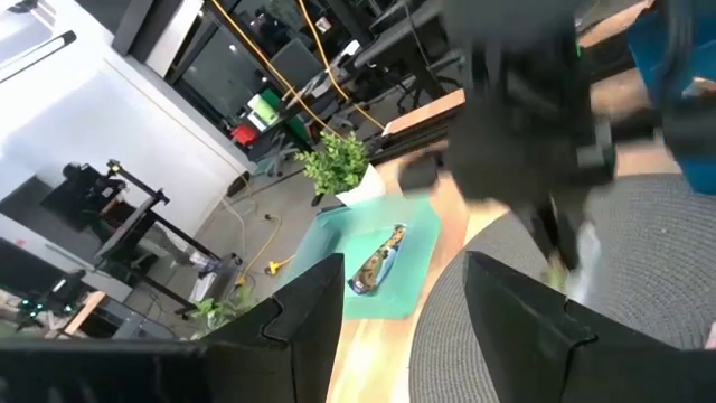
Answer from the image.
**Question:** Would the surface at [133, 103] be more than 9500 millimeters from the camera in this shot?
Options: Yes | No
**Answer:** No

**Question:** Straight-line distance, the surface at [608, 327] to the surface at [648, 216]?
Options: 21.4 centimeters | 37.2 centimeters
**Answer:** 37.2 centimeters

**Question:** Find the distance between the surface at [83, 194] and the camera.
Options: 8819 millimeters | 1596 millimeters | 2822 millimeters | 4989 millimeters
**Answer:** 2822 millimeters

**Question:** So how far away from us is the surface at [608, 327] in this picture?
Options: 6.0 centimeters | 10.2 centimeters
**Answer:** 6.0 centimeters

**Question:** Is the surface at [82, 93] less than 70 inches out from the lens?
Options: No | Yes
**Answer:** No

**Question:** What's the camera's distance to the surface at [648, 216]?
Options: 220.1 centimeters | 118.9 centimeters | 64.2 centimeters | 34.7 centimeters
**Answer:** 34.7 centimeters

